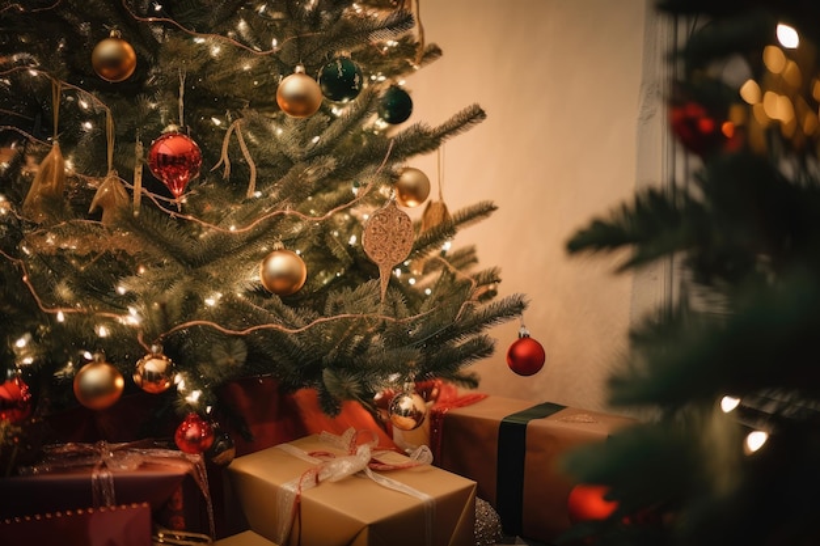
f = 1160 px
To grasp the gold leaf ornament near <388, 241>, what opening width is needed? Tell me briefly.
The gold leaf ornament near <388, 241> is roughly 0.07 m across.

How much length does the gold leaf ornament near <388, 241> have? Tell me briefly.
Tip to tip, the gold leaf ornament near <388, 241> measures about 0.13 m.

